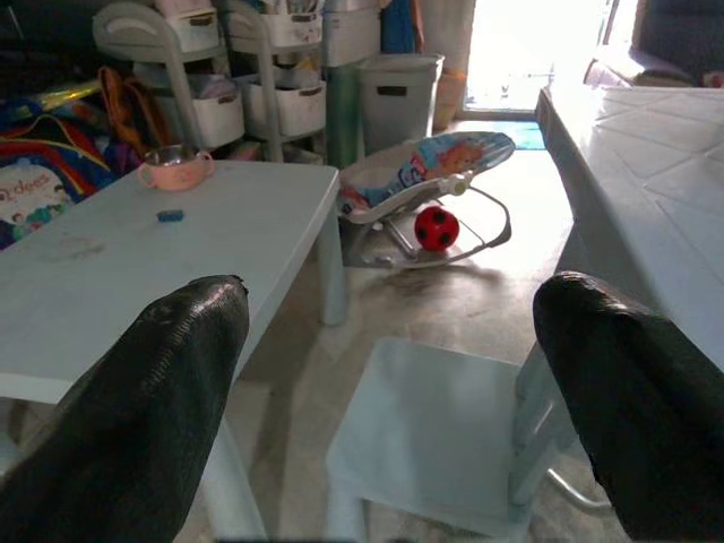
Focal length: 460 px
(1) Is the point at (455,178) nearer to the camera than the small white stool located at (437,437), or the other way round?
A: the point at (455,178)
B: the small white stool located at (437,437)
Solution: B
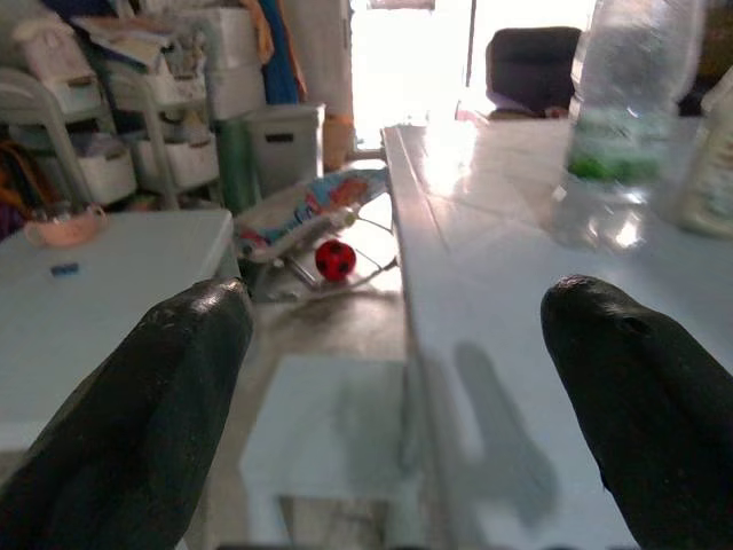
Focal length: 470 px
(2) Is the low stool located at (333,424) nearer to the camera than the point at (613,414), or the other way round?
A: the low stool located at (333,424)
B: the point at (613,414)
Solution: B
